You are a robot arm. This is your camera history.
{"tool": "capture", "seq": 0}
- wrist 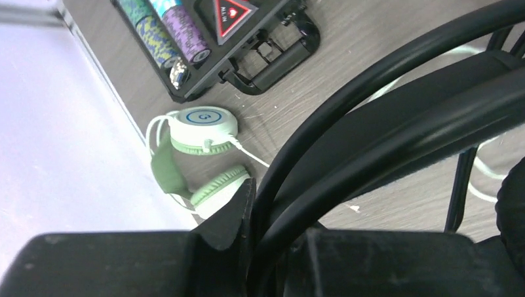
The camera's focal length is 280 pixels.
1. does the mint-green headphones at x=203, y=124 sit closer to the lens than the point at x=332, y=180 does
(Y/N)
N
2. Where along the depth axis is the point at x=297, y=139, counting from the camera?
97 millimetres
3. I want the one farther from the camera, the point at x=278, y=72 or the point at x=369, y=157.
the point at x=278, y=72
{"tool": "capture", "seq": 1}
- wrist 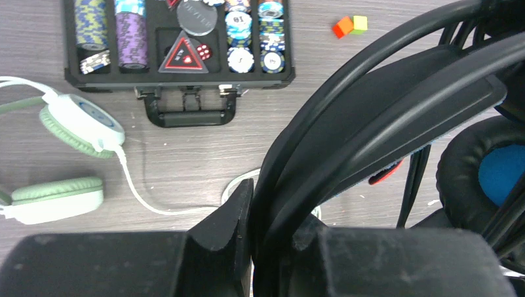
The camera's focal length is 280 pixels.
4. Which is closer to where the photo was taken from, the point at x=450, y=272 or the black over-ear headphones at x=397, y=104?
the point at x=450, y=272
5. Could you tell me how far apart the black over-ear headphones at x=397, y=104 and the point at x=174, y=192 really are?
445 millimetres
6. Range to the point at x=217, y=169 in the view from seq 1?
485 millimetres
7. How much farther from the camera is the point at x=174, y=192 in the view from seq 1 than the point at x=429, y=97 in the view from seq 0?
391 millimetres
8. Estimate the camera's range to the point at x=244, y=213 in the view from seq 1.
93 millimetres
